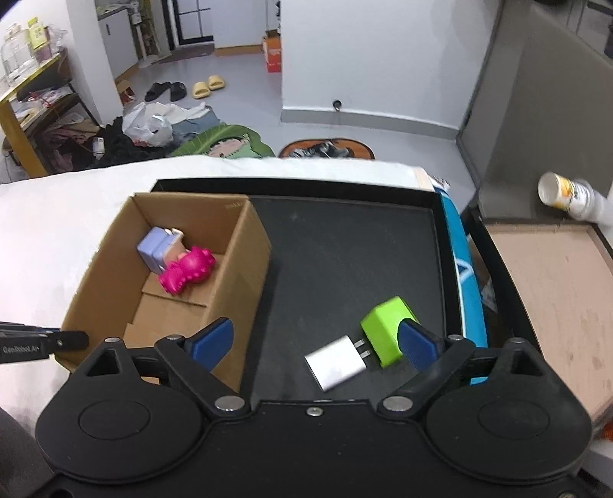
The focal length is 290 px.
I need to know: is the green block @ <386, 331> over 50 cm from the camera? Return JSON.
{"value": false}
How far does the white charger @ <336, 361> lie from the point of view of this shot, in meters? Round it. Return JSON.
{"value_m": 0.26}
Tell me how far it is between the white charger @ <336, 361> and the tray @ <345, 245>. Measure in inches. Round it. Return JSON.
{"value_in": 6}
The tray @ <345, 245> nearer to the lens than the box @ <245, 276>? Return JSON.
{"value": false}
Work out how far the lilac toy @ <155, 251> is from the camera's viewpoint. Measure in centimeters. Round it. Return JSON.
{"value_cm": 29}
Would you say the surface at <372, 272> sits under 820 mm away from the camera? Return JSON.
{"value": true}
